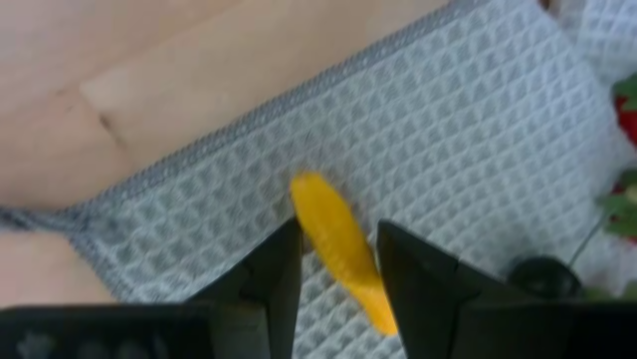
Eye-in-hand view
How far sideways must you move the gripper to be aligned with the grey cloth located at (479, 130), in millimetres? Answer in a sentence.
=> With respect to the gripper tips, the lateral displacement of the grey cloth located at (479, 130) is 47 mm right.
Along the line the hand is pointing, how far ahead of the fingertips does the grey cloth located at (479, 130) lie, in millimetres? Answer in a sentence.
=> The approach-axis offset between the TCP and the grey cloth located at (479, 130) is 17 mm.
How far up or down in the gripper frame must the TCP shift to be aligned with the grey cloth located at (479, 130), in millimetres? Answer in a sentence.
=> Aligning the fingers with the grey cloth located at (479, 130), as seen in the wrist camera, takes a vertical move of 32 mm up.
